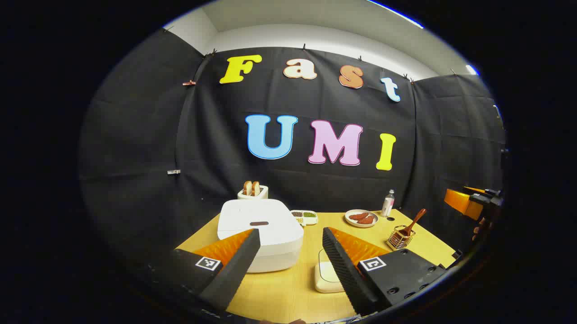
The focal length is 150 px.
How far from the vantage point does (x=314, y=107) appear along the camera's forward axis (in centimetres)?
85.2

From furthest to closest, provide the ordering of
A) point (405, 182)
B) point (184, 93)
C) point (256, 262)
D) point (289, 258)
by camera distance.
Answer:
point (405, 182) → point (184, 93) → point (289, 258) → point (256, 262)

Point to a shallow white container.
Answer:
[328,275]

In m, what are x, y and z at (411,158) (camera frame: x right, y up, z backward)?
(0.973, 0.061, -0.835)

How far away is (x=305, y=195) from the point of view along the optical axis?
90.6 centimetres

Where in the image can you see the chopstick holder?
(400,238)

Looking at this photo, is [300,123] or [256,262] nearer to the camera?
[256,262]

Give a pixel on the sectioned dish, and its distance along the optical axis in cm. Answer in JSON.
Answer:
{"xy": [304, 217], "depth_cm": 73.1}

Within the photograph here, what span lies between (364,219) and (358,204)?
0.850 ft

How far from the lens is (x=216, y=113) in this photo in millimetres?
848

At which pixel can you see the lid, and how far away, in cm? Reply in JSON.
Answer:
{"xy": [259, 223], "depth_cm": 36.5}

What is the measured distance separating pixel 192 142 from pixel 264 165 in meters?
0.563

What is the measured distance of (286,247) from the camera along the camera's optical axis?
0.294 meters

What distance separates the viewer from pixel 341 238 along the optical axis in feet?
0.372

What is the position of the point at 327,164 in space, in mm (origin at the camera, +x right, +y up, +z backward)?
(242, 0, -892)

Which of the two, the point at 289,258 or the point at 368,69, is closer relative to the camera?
the point at 289,258

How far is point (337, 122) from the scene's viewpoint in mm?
854

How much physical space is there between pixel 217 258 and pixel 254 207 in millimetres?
424

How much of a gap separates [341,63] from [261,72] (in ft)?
2.018

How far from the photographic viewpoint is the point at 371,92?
791 mm

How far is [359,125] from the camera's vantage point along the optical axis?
2.764ft
